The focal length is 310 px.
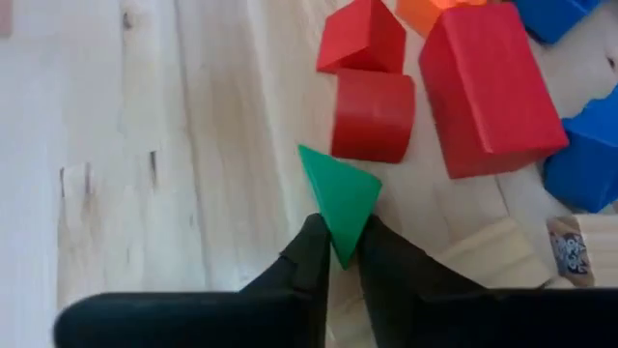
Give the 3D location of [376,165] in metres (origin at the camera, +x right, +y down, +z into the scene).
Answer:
(0.027, -0.005, 0.130)

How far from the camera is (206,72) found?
0.462 feet

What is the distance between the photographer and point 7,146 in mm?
128

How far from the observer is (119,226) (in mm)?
119

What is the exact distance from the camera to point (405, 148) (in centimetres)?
12.2

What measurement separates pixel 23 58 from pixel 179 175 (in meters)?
0.10

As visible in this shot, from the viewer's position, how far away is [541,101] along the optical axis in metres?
0.11

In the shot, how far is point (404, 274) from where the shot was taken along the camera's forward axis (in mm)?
66

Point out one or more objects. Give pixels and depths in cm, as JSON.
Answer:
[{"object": "pale wooden bar", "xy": [492, 253], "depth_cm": 10.5}, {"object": "blue block", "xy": [584, 166], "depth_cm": 10.8}, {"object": "small green block", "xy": [340, 197], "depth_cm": 9.4}]

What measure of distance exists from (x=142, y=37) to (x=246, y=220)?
10.2cm

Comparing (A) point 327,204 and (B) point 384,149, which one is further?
(B) point 384,149

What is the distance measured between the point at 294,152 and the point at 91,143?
85mm

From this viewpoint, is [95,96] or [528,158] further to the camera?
[95,96]

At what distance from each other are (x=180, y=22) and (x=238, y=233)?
0.348 ft

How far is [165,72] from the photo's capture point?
14.0cm

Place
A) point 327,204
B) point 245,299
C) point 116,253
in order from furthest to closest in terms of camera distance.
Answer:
1. point 116,253
2. point 327,204
3. point 245,299

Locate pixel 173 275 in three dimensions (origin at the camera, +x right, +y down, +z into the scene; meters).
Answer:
(-0.051, 0.036, 0.115)

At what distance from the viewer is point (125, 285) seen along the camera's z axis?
0.371 feet
